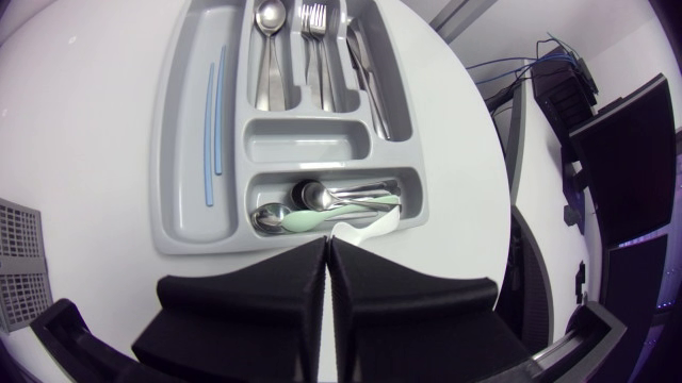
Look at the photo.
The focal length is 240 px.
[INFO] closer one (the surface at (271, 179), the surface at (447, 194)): The surface at (271, 179)
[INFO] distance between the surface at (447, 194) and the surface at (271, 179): 24.6 cm
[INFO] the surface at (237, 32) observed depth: 27.5 cm
